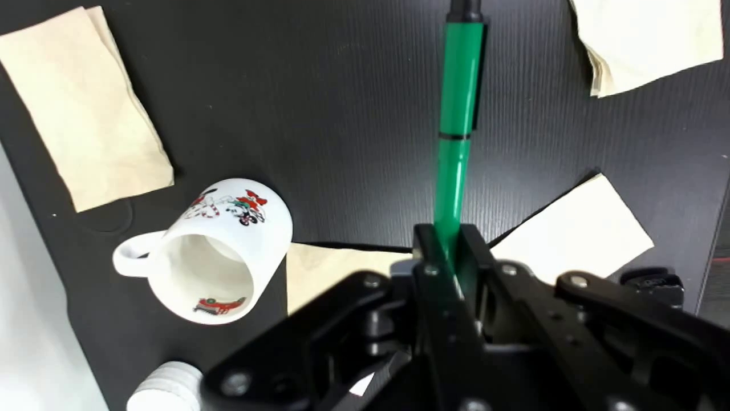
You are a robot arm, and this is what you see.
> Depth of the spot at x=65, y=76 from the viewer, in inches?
around 14.4 inches
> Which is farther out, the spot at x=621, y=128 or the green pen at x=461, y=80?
the spot at x=621, y=128
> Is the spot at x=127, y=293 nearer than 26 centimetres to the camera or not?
no
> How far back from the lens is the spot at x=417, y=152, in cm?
around 38.0 centimetres
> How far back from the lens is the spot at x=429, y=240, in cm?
around 15.2 centimetres
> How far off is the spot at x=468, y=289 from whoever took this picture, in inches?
around 5.8 inches
